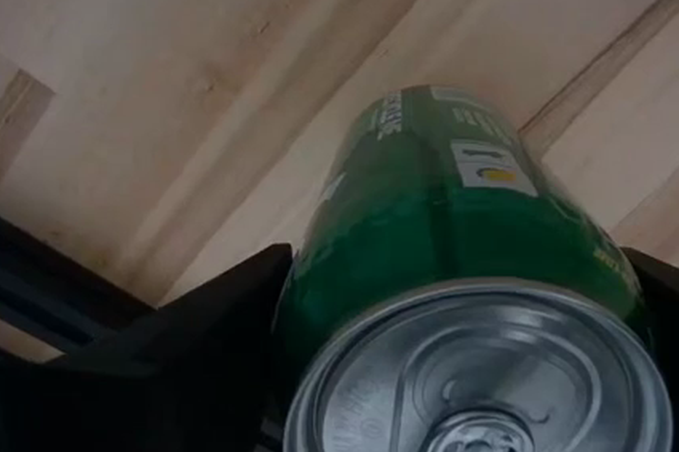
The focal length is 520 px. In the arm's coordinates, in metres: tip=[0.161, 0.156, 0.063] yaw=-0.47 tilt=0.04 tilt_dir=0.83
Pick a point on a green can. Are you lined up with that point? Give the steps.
Green can: at (454, 241)
Where the gripper would land: (464, 275)
Gap right in the picture ~ -0.005 m
Gap up in the picture ~ 0.020 m
Picture right, in the arm's axes = (cos(yaw), sin(yaw)) = (cos(-0.47), sin(-0.47)) = (0.892, -0.453)
Picture up, in the arm's axes = (-sin(yaw), cos(yaw)) = (0.453, 0.892)
Move = gap right * picture right + gap up * picture up = -0.005 * (0.892, -0.453) + 0.020 * (0.453, 0.892) = (0.005, 0.020) m
Target = tip + move = (0.161, 0.156) + (0.005, 0.020) = (0.166, 0.176) m
Distance to move = sqrt(0.005**2 + 0.020**2) = 0.021 m
Lined up (within 0.02 m)? 0.021 >= 0.02, so no
